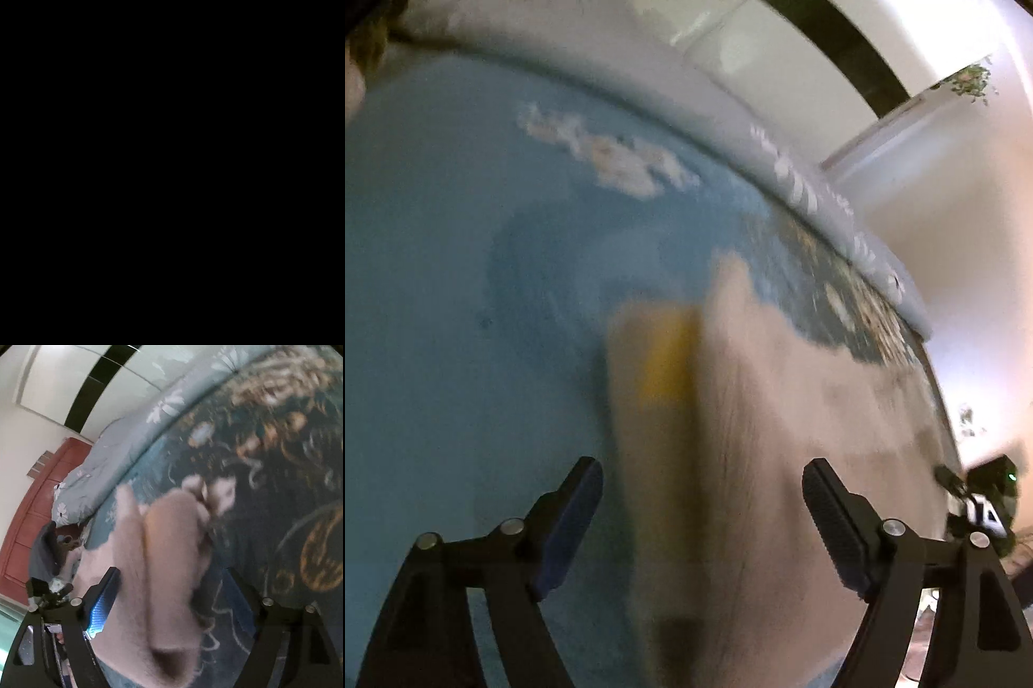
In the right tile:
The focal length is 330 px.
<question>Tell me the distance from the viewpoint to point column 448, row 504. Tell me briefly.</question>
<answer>The depth at point column 448, row 504 is 3.4 inches.</answer>
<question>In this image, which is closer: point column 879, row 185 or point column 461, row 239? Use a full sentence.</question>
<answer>When point column 879, row 185 and point column 461, row 239 are compared by distance to the camera, the closer is point column 461, row 239.</answer>
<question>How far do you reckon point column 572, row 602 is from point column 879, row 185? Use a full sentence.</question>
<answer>The Euclidean distance from point column 572, row 602 to point column 879, row 185 measures 139.4 inches.</answer>
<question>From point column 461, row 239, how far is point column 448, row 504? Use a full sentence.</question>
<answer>Point column 461, row 239 and point column 448, row 504 are 5.3 inches apart.</answer>
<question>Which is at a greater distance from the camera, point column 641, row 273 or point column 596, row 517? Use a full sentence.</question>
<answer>Checking point column 641, row 273 against point column 596, row 517, the farther from the camera turns out to be point column 641, row 273.</answer>
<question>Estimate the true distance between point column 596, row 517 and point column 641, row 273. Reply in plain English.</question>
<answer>Straight-line distance, point column 596, row 517 to point column 641, row 273: 6.1 inches.</answer>
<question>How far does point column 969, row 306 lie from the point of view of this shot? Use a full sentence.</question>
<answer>Point column 969, row 306 lies at roughly 63.8 inches from the camera.</answer>
